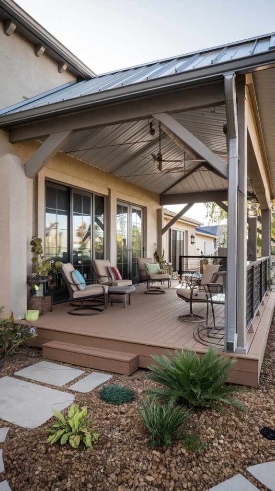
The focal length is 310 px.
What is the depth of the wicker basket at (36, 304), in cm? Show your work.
Endpoints: (39, 295), (39, 315)
Actual size ~ 29.9 cm
Size in the image = 315 - 295 = 20 px
Depth = focal length * actual size / size in the image = 310 * 29.9 / 20 = 463.4 cm
